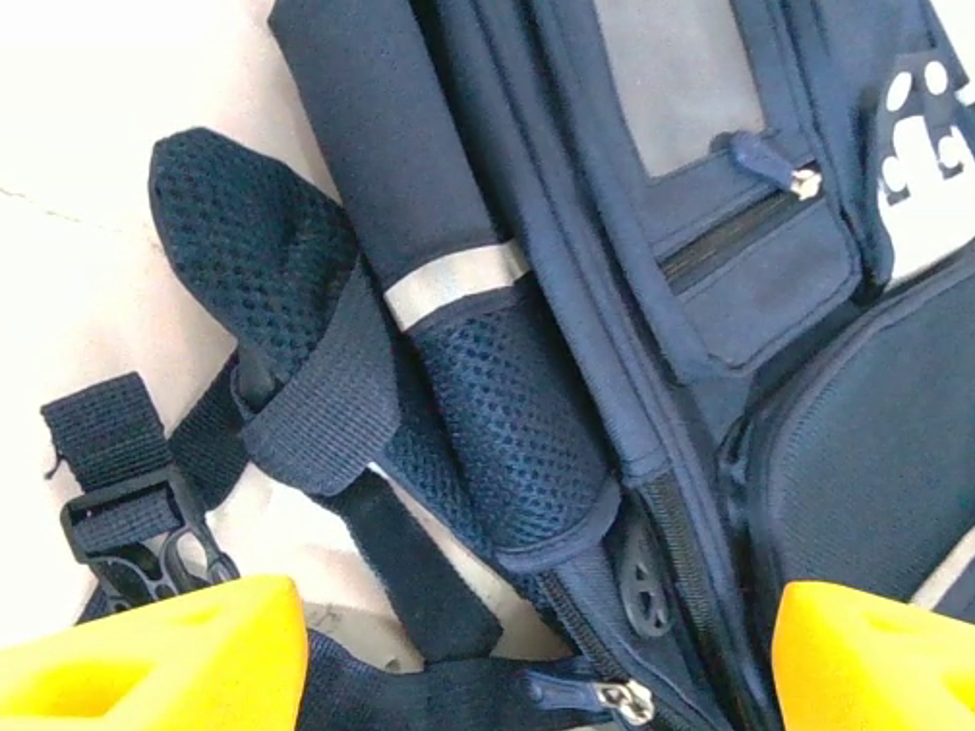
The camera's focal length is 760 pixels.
Query: Would the zipper teeth at 770,211 remain out ahead of the end effector after it moves 15in forward?
A. No B. Yes
Result: A
Query: In the left-right direction, how far is the zipper teeth at 770,211 from the fingers?
A. 3.1in left B. 3.1in right
Result: B
Query: Project the fingertip-to-bag at 666,304 vector onto the approach axis: how long is it?
A. 9.5in B. 2.8in C. 1.5in D. 5.2in
Result: D
Query: Is the arm lined up on the bag at 666,304, give or take 0.68in?
A. No B. Yes
Result: A
